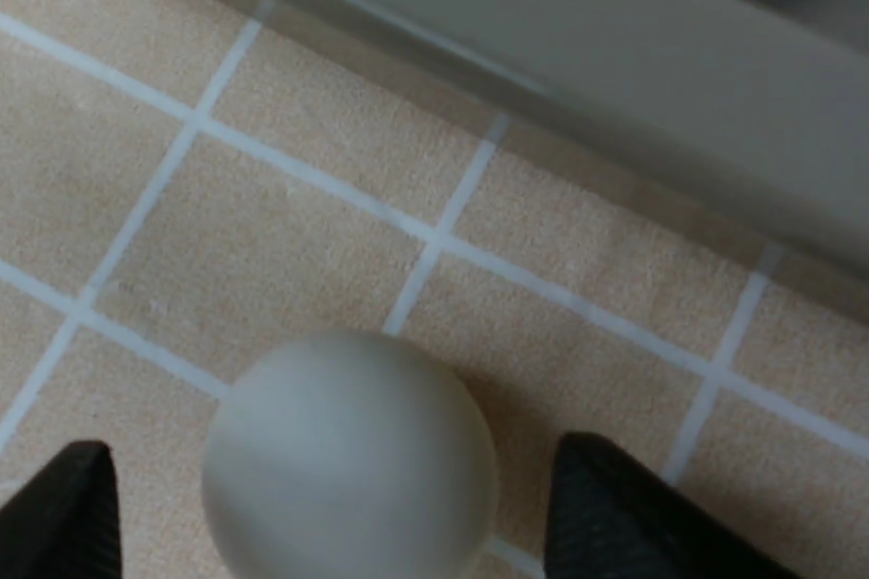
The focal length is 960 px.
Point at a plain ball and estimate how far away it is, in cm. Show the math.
Pixel: (349, 470)
Edges: (202, 476), (496, 476)
Span in pixels = 496 - 202 = 294 px
True span ≈ 3.8 cm
Distance = focal length * true span / span in pixels = 960 * 3.8 / 294 = 12.4 cm
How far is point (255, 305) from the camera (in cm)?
16.0
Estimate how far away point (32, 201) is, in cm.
16.8
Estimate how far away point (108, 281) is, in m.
0.163
